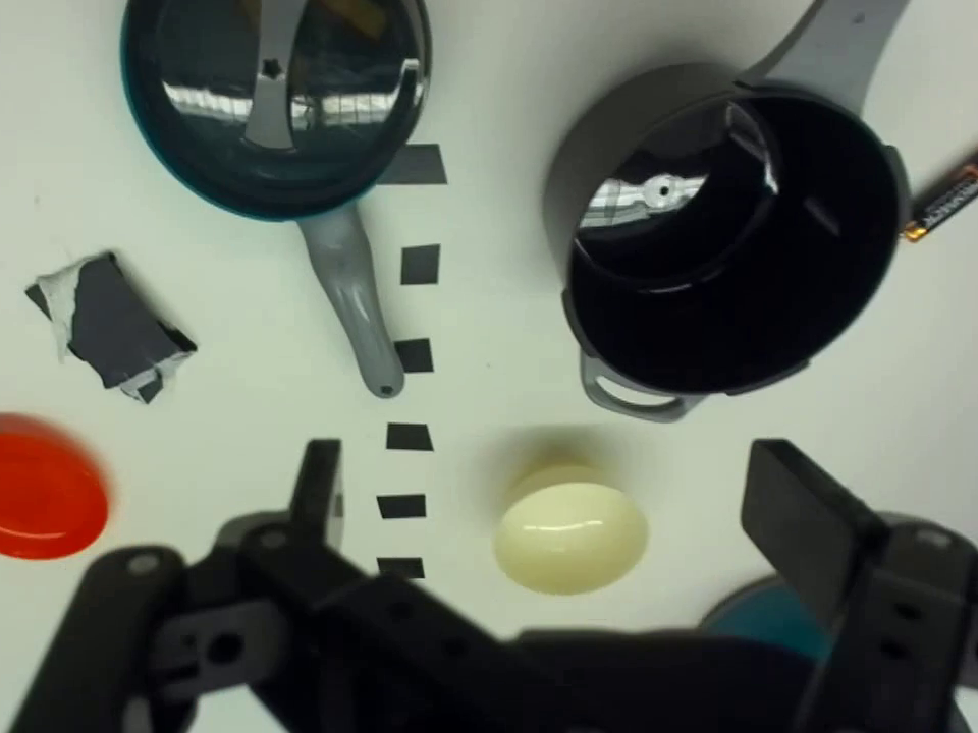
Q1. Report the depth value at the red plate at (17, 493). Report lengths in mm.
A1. 424 mm

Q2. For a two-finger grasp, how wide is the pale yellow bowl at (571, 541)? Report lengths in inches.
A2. 3.0 in

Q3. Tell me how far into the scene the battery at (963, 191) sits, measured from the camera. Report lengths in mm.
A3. 317 mm

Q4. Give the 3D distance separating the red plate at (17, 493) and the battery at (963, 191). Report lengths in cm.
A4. 48.9 cm

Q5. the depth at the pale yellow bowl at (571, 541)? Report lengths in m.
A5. 0.429 m

